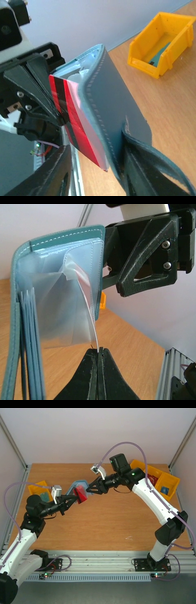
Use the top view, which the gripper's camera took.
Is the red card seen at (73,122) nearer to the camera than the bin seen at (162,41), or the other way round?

The red card.

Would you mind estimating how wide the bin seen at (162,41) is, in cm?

13.2 centimeters.

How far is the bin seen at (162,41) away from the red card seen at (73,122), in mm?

500 millimeters.

